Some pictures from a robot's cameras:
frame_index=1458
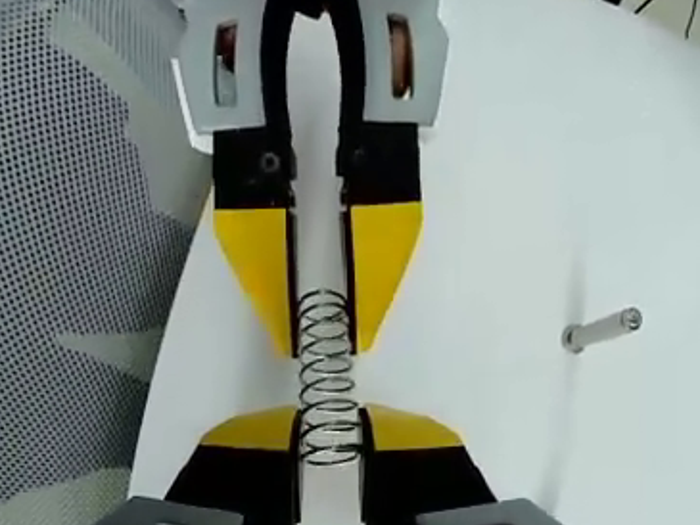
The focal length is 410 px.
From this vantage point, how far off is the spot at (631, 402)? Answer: 19.4 cm.
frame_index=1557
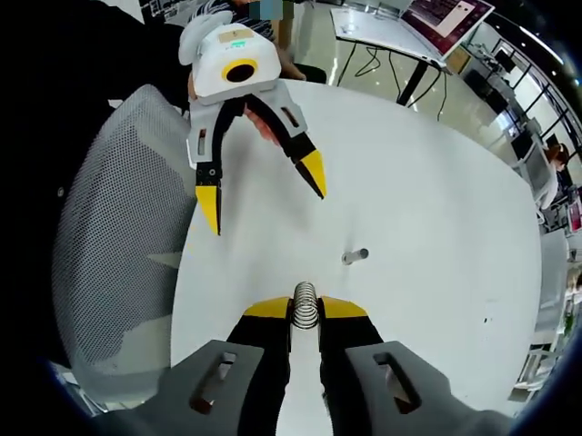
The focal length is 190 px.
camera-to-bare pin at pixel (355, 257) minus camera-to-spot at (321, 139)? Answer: -10.9 cm.
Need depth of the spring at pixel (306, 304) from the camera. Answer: 11.1 cm.
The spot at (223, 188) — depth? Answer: 27.3 cm.
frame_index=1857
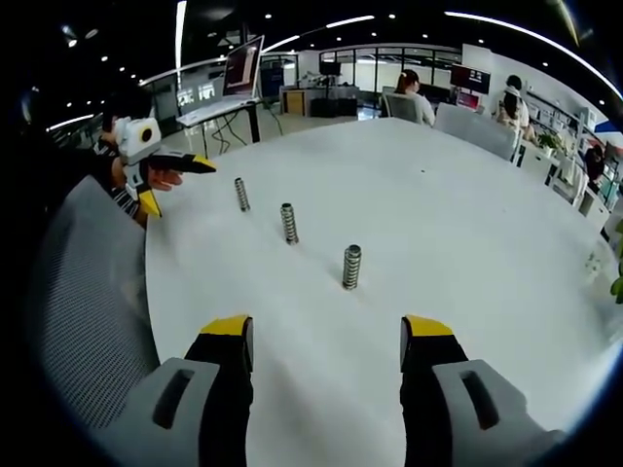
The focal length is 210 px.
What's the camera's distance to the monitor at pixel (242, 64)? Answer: 56.5 cm.
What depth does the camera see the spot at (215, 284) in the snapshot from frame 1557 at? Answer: 22.7 cm.
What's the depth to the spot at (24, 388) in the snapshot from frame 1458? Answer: 15.2 cm.
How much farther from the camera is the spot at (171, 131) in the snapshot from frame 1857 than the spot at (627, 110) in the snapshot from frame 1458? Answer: 355.9 cm.
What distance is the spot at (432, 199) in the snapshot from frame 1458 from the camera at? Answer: 23.6 cm.
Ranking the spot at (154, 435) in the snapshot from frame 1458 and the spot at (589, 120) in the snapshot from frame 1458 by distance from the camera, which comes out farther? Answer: The spot at (589, 120) in the snapshot from frame 1458.
